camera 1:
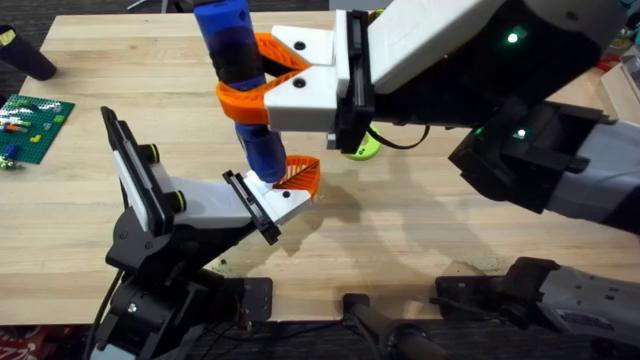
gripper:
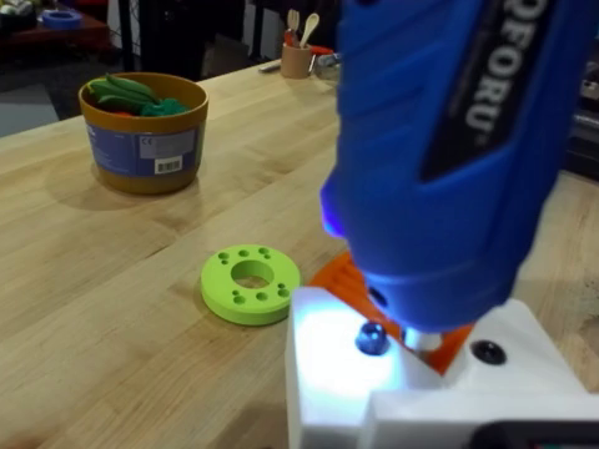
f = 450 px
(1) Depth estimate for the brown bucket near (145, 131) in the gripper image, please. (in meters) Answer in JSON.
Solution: {"answer_m": 0.428}
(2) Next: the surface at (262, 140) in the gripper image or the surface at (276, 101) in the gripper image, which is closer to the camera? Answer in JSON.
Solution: {"answer": "surface at (262, 140) in the gripper image"}
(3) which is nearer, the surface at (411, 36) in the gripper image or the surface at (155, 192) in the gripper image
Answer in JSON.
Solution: {"answer": "surface at (411, 36) in the gripper image"}
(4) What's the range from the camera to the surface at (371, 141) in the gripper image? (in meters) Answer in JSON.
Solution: {"answer_m": 0.078}
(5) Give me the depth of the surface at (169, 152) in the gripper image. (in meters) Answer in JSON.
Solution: {"answer_m": 0.453}
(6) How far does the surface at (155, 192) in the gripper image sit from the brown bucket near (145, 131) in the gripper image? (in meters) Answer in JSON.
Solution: {"answer_m": 0.075}
